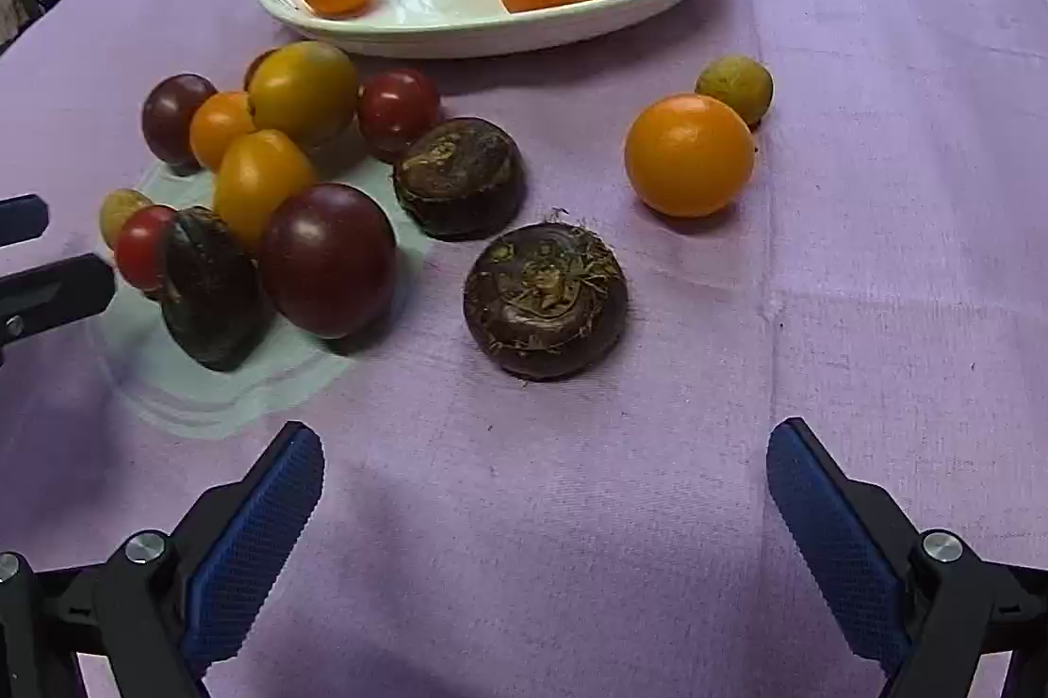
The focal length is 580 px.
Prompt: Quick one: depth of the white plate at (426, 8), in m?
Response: 0.259 meters

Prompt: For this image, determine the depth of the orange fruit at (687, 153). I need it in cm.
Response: 15.6 centimeters

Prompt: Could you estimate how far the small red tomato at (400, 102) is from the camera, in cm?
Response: 19.0 centimeters

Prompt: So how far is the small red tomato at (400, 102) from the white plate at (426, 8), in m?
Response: 0.098 meters

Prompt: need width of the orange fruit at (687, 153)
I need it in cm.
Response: 3.8 centimeters

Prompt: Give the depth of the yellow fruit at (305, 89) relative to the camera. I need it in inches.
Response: 6.8 inches

